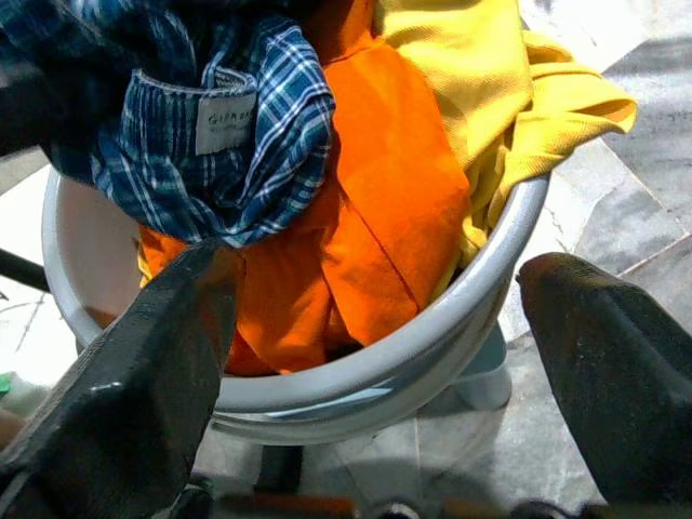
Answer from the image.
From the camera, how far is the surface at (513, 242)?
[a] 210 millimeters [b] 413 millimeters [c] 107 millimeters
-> a
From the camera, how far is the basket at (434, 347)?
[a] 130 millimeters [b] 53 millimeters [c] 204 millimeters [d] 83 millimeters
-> c
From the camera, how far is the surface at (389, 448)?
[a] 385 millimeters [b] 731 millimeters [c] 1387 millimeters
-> b
